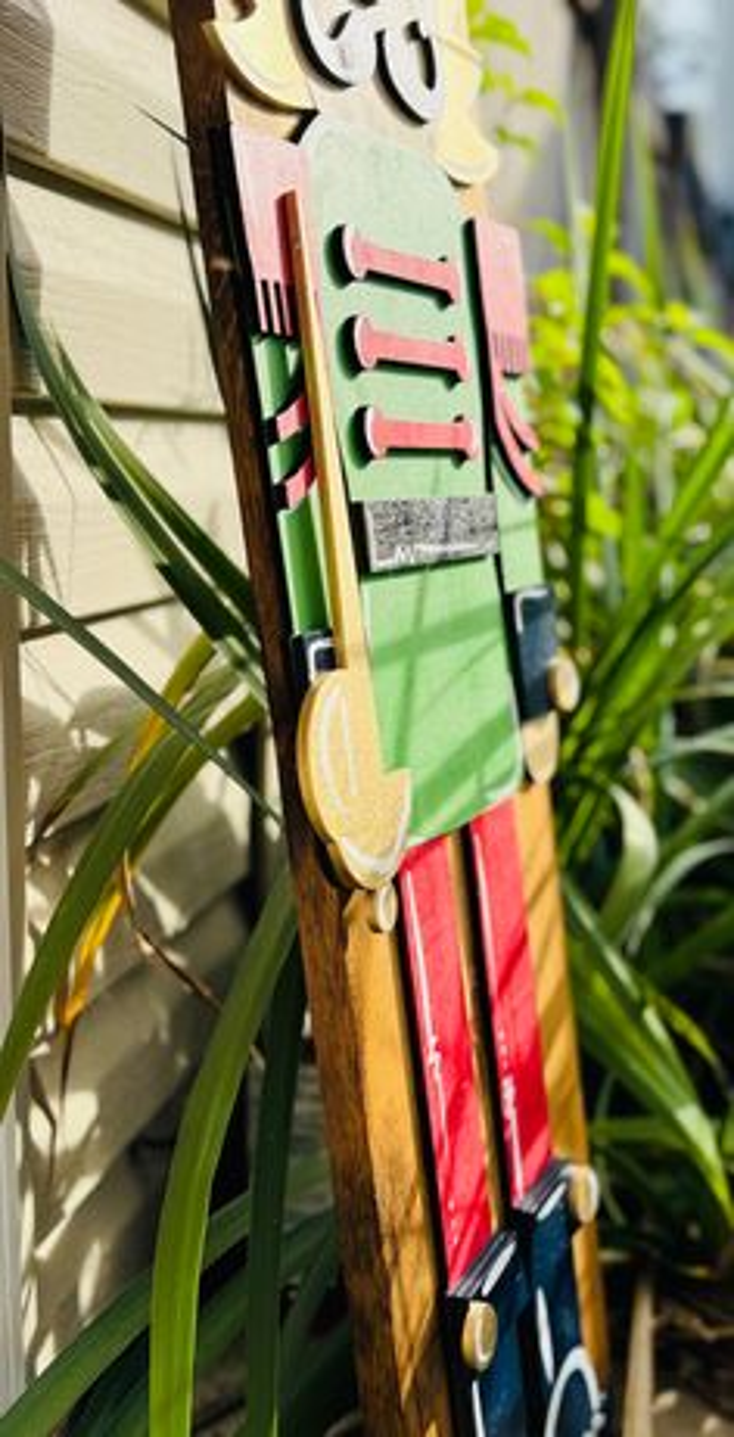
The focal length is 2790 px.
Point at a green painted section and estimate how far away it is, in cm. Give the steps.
Pixel: (443, 598)
Opposite edges: (362, 132), (461, 822)
Apparent size = sqrt((461 - 362)**2 + (822 - 132)**2) = 697 px
Actual size ~ 42.7 cm
Distance from the camera = focal length * actual size / apparent size = 2790 * 42.7 / 697 = 170.9 cm
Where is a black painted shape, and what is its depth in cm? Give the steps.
Pixel: (427, 530)
Opposite edges: (362, 536), (496, 524)
Apparent size = sqrt((496 - 362)**2 + (536 - 524)**2) = 135 px
Actual size ~ 8.2 cm
Distance from the camera = focal length * actual size / apparent size = 2790 * 8.2 / 135 = 169.5 cm
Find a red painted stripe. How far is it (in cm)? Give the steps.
Pixel: (446, 1052)
Opposite edges: (424, 844), (461, 1276)
Apparent size = sqrt((461 - 424)**2 + (1276 - 844)**2) = 434 px
Actual size ~ 26.0 cm
Distance from the camera = focal length * actual size / apparent size = 2790 * 26.0 / 434 = 167.1 cm
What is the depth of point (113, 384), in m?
1.824
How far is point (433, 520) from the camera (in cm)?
171.0
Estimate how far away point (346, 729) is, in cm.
154.8
